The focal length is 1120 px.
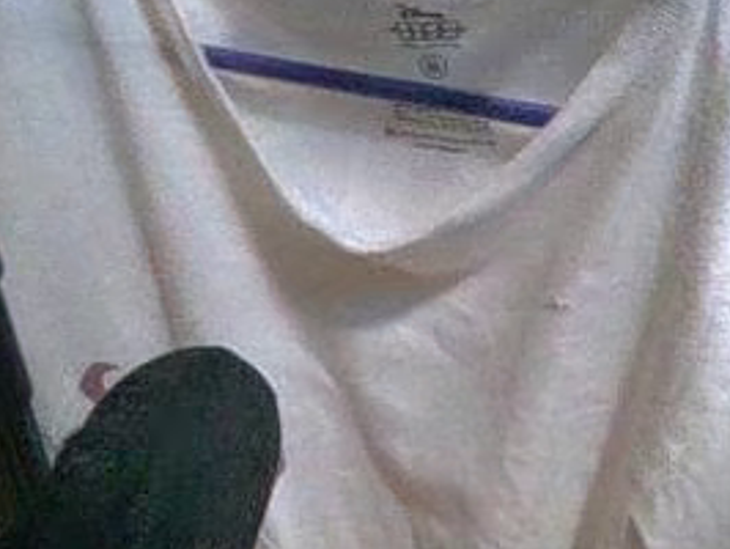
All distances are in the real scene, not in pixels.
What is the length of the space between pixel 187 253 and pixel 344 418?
0.091 meters

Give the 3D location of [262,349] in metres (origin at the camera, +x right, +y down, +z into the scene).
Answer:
(-0.039, 0.029, 0.423)

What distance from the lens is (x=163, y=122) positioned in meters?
0.375

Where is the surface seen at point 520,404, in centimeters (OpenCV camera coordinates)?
(5.4, 4.5, 38.5)

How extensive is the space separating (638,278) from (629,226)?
19mm

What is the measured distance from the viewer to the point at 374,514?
45.4cm

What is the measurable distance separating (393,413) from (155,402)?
1.075 ft

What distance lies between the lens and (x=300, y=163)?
0.375 metres

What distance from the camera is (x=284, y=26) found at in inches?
13.95

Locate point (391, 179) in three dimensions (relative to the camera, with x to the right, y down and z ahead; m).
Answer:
(0.009, -0.031, 0.369)

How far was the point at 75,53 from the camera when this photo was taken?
14.69 inches

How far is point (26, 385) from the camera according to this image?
349 millimetres

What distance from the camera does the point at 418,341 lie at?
39.6cm

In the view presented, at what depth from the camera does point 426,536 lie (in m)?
0.438

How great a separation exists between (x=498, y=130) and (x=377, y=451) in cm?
14.4

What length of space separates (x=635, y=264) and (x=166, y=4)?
0.167m

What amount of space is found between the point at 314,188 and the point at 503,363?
0.290 ft

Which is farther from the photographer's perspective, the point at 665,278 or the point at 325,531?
the point at 325,531

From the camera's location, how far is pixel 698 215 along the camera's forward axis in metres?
0.323
